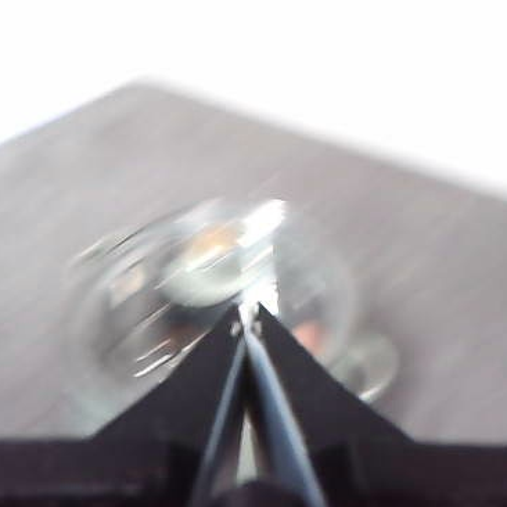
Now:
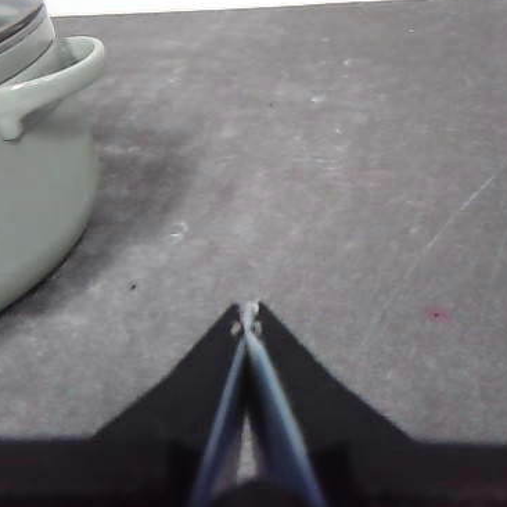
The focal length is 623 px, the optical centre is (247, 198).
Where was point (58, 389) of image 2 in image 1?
out of view
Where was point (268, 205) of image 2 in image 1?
hidden
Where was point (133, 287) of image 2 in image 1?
hidden
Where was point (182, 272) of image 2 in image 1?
hidden
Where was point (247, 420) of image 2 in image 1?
on the gripper
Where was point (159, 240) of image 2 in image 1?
hidden
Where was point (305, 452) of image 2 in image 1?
on the gripper
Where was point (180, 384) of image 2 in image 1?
on the gripper
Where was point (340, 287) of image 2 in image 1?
out of view
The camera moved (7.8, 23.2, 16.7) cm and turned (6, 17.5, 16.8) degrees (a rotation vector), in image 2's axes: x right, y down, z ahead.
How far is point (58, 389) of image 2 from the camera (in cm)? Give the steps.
In image 1: out of view, so can't triangulate
Depth by eye ≈ 28.5 cm
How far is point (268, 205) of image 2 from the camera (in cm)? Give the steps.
In image 1: hidden, so can't triangulate
Depth by eye ≈ 39.2 cm
